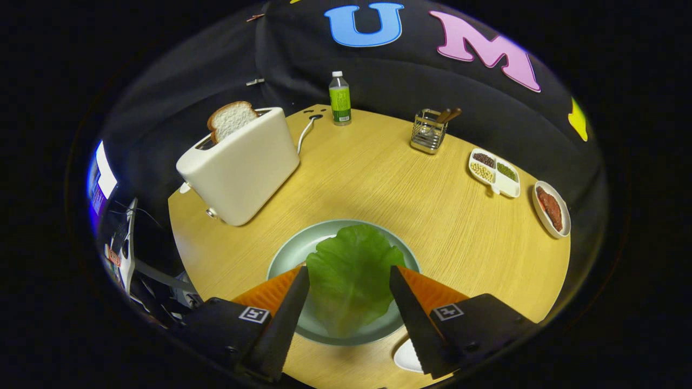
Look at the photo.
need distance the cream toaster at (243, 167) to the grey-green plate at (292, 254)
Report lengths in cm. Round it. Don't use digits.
Seventeen centimetres.
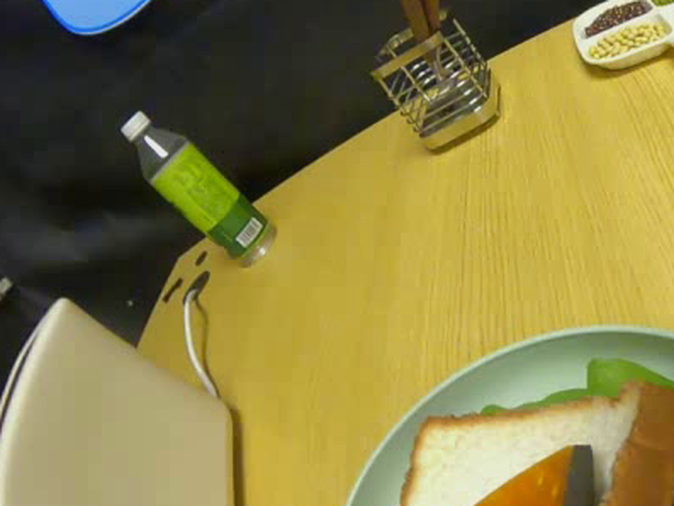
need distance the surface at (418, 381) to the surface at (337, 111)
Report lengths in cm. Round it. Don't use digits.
Fifty centimetres.
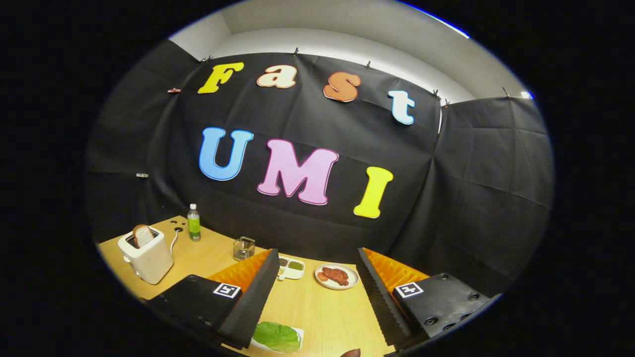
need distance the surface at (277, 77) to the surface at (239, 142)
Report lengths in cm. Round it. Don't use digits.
Forty-eight centimetres.
